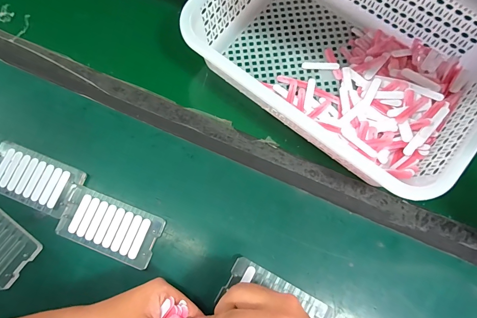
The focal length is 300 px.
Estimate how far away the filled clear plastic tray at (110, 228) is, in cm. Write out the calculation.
Opposite edges: (65, 206), (154, 245)
Physical span ≈ 12.2 cm
Span in pixels = sqrt((154 - 65)^2 + (245 - 206)^2) = 97 px
Distance from the camera = focal length * physical span / span in pixels = 300 * 12.2 / 97 = 37.7 cm
